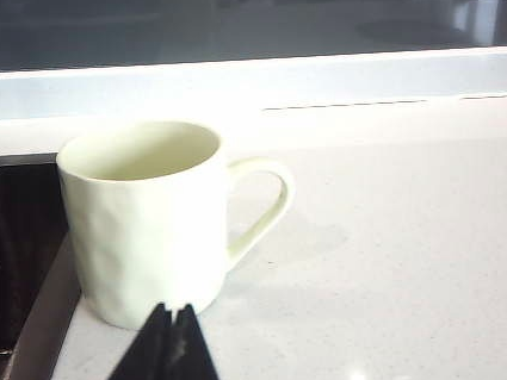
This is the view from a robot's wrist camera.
If the handle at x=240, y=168 and the mug exchange spots in this image, where does the mug sit relative to the handle, right or left?
right

Once the photo is flipped left to right, which side of the frame holds the mug, right or left?
right

